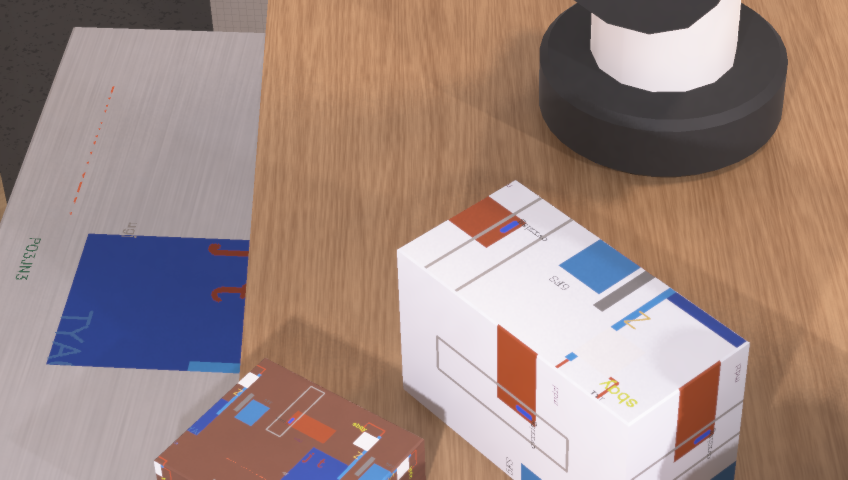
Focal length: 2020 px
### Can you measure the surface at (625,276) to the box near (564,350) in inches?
roughly 1.9 inches

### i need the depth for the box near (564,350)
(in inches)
roughly 30.1 inches

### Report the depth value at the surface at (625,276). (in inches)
roughly 31.3 inches

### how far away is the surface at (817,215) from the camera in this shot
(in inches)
roughly 37.1 inches

